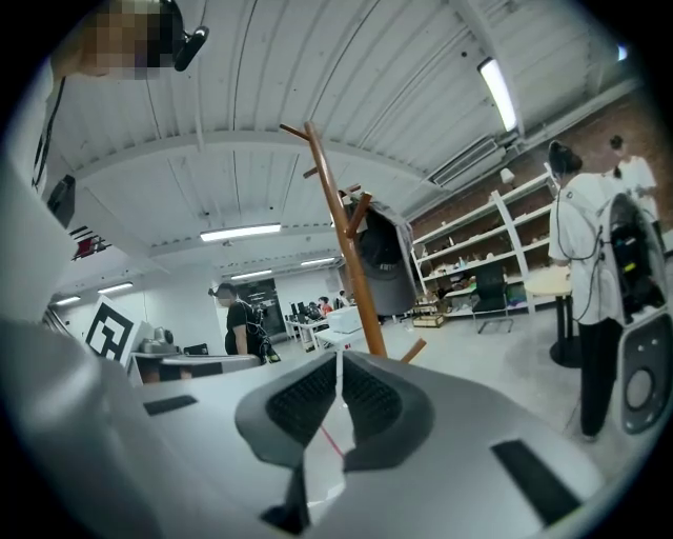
Input: Need to know how much deeper the spot at x=232, y=238 is than the spot at x=475, y=311. Measure in centimeters. Leave out the unit.
Output: 59
Input: Is the spot at x=364, y=224 at a shallower depth than the spot at x=358, y=275? True or false?
Output: false
Input: Can you estimate how far the spot at x=358, y=275 is from the spot at x=364, y=224, in centimeters? Leave out the unit.
Output: 12
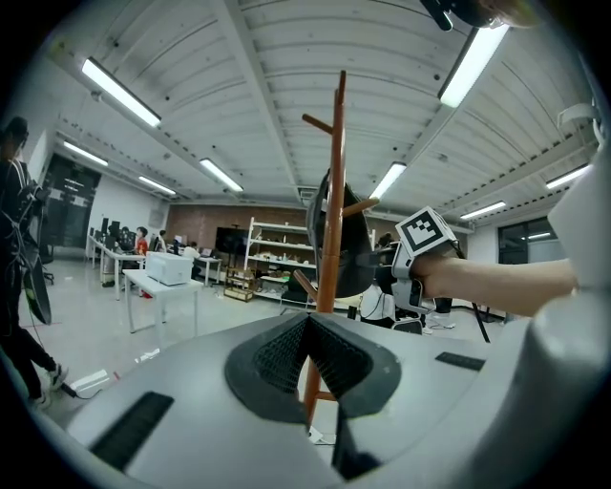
Input: Need to know how much deeper the spot at x=378, y=167 is than the spot at x=387, y=178. Measure in centimeters. Leave out the unit.
Output: 31
Input: Is the spot at x=347, y=210 at a shallower depth than the spot at x=379, y=221? True or false?
Output: true
Input: Can you estimate how far the spot at x=387, y=178 is from the spot at x=242, y=293, in centimeters? Leave out the unit.
Output: 353
